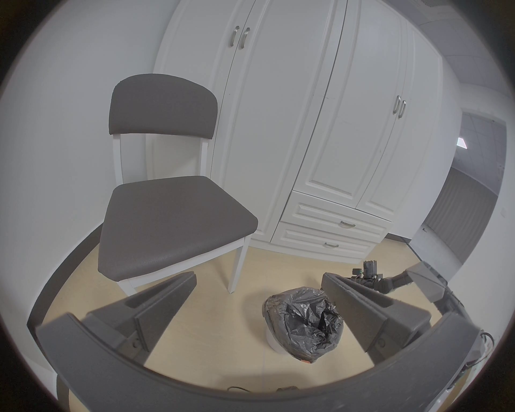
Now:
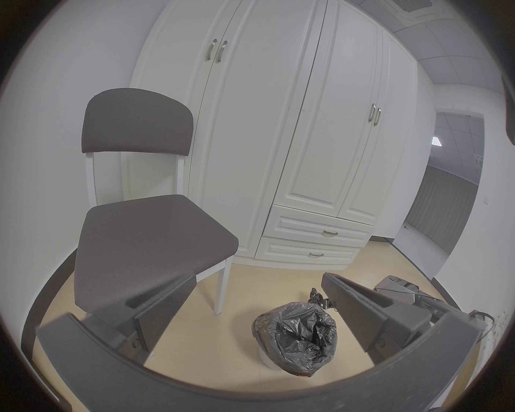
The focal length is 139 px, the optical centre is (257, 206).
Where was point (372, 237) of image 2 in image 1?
[388, 235]
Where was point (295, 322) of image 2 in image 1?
[304, 306]
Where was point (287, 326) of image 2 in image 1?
[296, 310]
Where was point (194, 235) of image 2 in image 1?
[216, 212]
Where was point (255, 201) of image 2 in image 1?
[275, 186]
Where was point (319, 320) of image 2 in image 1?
[327, 308]
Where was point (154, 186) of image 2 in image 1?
[177, 168]
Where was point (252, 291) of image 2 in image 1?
[265, 274]
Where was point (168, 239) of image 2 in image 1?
[192, 214]
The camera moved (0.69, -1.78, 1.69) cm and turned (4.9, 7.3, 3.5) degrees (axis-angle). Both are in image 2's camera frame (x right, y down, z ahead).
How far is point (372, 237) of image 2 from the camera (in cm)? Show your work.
In image 1: (388, 235)
Lens distortion: too large to triangulate
Depth by eye ≈ 158.4 cm
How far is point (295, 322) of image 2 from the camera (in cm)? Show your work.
In image 1: (304, 306)
Lens distortion: too large to triangulate
Depth by eye ≈ 38.6 cm
